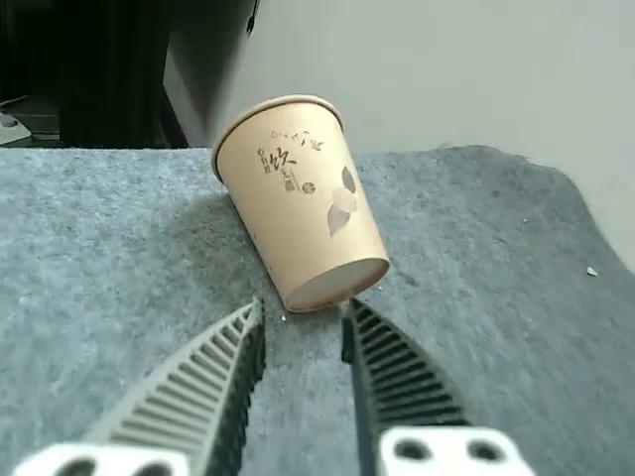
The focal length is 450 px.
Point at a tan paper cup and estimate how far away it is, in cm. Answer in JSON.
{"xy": [283, 161], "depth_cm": 19.1}
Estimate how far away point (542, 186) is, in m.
0.346
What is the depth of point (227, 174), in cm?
20.7
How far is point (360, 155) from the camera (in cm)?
31.5
